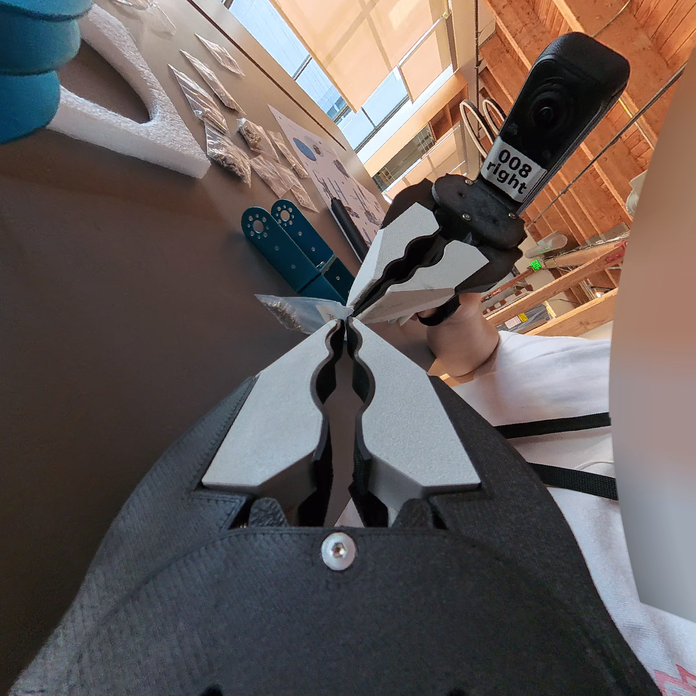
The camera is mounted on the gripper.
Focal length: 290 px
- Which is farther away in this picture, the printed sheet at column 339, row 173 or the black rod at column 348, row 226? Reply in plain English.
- The printed sheet is further away.
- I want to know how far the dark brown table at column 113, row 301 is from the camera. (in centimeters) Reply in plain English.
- 11.4 centimetres from the camera.
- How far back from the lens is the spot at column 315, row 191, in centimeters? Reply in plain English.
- The camera is 39.8 centimetres from the spot at column 315, row 191.
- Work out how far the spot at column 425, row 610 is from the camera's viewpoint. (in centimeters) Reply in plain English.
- The spot at column 425, row 610 sits about 4.3 centimetres away.
